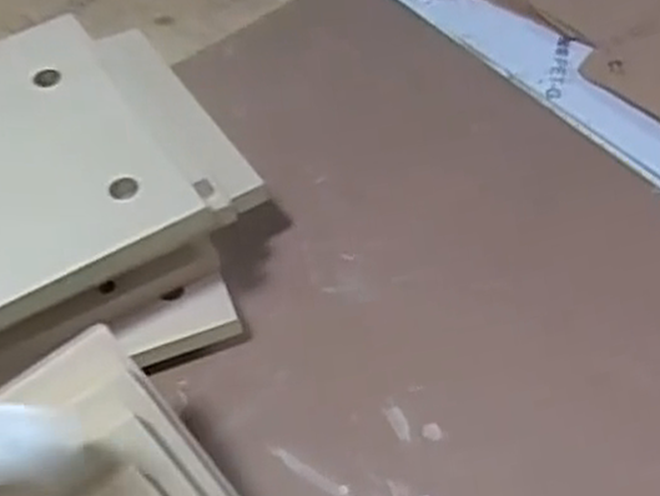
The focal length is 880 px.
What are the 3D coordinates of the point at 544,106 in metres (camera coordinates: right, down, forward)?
(0.158, -0.103, 0.647)

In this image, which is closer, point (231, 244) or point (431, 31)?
point (231, 244)

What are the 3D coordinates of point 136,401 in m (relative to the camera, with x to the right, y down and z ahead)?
(-0.079, 0.066, 0.387)

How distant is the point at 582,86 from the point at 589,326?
239mm

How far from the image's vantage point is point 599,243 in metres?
0.550

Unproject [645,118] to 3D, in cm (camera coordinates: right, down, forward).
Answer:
(23.7, -9.9, 64.9)

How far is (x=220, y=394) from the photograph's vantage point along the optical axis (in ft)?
1.691

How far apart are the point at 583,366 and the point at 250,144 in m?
0.279

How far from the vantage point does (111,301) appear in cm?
51.8

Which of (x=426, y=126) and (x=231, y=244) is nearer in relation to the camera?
(x=231, y=244)

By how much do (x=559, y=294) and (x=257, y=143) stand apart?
23.8cm

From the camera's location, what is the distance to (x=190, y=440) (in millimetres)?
404

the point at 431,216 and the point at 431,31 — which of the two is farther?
the point at 431,31

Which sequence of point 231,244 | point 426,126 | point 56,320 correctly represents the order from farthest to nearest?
point 426,126
point 231,244
point 56,320

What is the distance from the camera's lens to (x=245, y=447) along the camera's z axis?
19.42 inches

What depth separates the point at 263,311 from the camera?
1.787 feet

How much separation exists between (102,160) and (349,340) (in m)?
0.170

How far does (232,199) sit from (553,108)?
26.5 cm

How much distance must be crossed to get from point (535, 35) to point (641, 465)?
1.282 ft

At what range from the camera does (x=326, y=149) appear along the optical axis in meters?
0.639

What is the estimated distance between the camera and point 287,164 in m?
0.627

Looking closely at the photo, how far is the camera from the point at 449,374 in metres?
0.515

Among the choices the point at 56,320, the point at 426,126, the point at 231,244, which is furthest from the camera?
the point at 426,126
